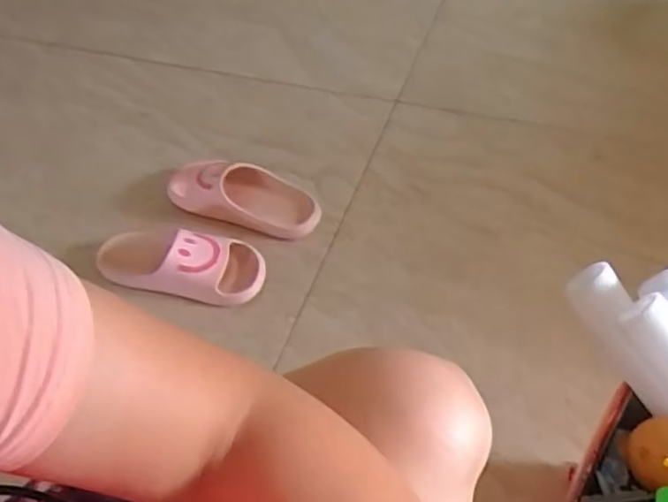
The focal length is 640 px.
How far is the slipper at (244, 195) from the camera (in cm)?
103.5
